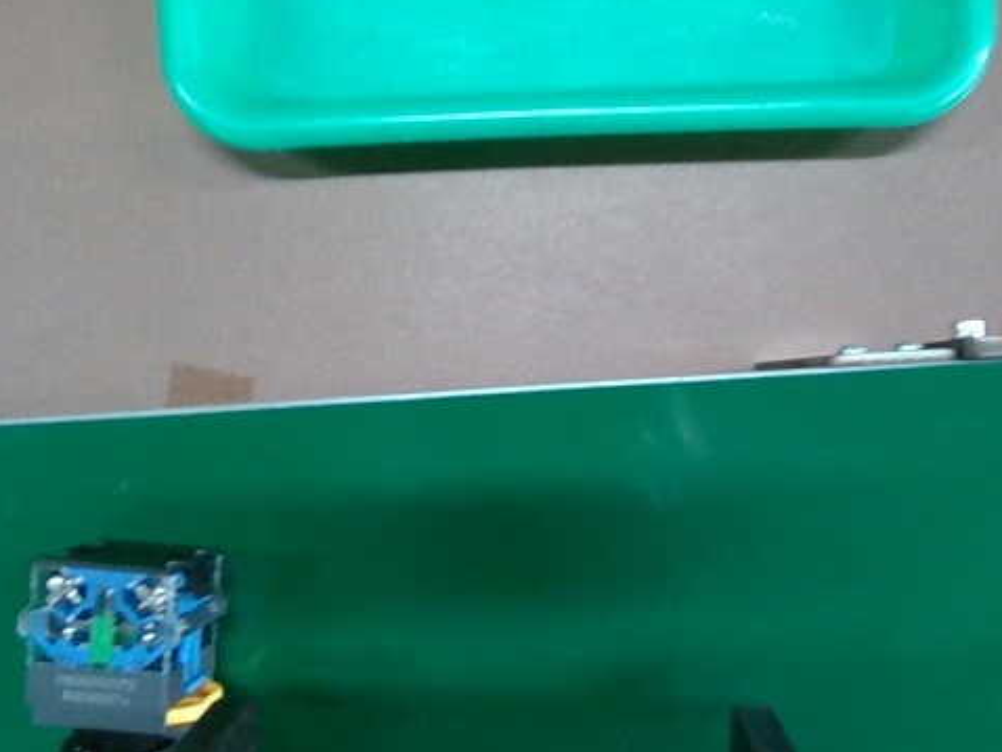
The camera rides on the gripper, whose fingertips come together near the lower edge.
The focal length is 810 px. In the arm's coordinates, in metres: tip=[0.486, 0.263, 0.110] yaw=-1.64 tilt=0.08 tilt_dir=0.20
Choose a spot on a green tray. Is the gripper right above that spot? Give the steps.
Green tray: at (309, 34)
Spot straight below the gripper: (515, 654)
Error right in the image ≈ -0.069 m
Error up in the image ≈ 0.189 m
Image right, in the arm's axes = (cos(yaw), sin(yaw)) = (cos(-1.64), sin(-1.64)) = (-0.069, -0.998)
Image up, in the arm's axes = (-sin(yaw), cos(yaw)) = (0.998, -0.069)
Move = error right × image right + error up × image up = -0.069 × (-0.069, -0.998) + 0.189 × (0.998, -0.069) = (0.193, 0.056) m
Goal = tip + move = (0.486, 0.263) + (0.193, 0.056) = (0.679, 0.319) m
Length of the move = √(0.193² + 0.056²) = 0.201 m
Lined up (within 0.02 m)? 0.201 ≥ 0.02, so no
